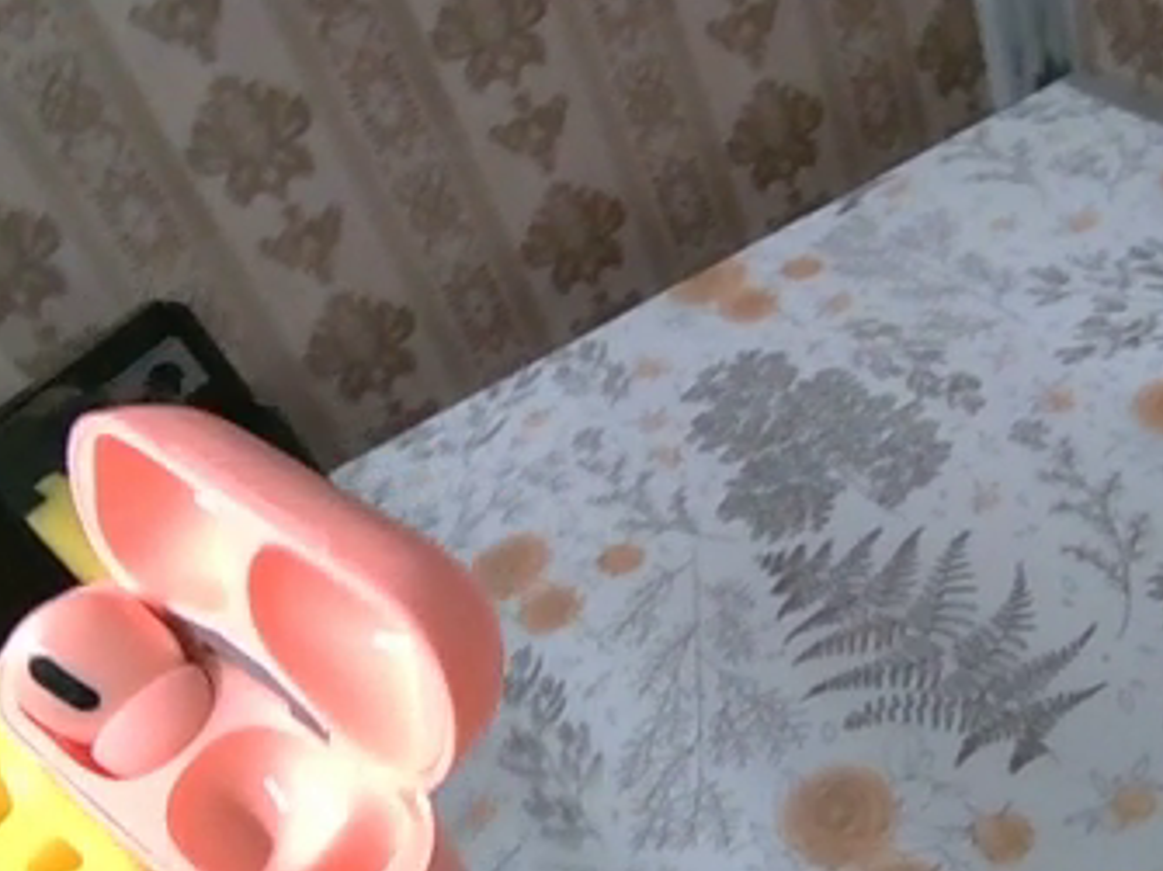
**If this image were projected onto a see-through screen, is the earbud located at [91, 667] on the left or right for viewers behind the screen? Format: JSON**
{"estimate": "right"}

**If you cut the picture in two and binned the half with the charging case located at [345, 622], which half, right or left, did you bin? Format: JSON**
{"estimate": "left"}

